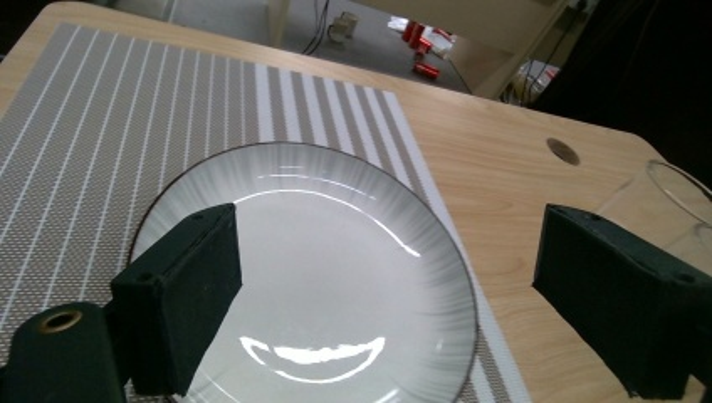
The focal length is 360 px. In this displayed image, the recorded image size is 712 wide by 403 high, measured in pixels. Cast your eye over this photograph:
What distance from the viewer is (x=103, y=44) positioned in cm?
28.8

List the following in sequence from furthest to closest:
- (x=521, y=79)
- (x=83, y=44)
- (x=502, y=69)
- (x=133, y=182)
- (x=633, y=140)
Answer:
(x=521, y=79) > (x=502, y=69) > (x=633, y=140) > (x=83, y=44) > (x=133, y=182)

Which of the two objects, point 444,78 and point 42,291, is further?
point 444,78

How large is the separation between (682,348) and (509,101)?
7.596 feet

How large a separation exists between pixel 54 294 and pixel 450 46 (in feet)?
8.29

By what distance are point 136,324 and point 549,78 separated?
230.0 centimetres

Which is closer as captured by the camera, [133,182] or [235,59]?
[133,182]

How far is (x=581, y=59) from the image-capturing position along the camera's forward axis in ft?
4.43

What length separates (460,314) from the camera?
0.679 ft

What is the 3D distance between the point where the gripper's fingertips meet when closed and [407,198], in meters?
0.14

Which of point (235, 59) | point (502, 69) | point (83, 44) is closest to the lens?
point (83, 44)

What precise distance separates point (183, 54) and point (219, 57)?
0.03 m

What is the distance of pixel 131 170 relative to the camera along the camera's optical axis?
0.732 ft

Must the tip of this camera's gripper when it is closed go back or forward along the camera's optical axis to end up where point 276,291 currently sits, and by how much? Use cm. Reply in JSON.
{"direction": "forward", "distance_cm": 9.3}

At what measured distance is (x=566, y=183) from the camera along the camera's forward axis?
0.41m

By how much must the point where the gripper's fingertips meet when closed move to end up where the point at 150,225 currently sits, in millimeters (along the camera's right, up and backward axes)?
(-108, -5, -60)

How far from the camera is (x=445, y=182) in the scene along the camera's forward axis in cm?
33.0

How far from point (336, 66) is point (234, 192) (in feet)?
0.76

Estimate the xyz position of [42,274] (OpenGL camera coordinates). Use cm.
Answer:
(-14.7, -3.5, -17.0)

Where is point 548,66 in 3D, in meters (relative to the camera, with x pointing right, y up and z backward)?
(1.020, 0.705, -1.897)

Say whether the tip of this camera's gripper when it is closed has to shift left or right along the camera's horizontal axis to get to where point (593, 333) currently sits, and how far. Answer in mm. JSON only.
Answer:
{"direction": "right", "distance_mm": 41}

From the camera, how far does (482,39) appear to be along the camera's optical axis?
169.9 centimetres

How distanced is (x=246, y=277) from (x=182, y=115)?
0.462ft

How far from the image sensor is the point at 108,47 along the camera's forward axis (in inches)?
11.33

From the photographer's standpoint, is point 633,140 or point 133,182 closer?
point 133,182

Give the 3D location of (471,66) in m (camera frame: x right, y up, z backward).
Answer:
(0.692, 0.793, -2.143)

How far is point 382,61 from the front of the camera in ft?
6.48
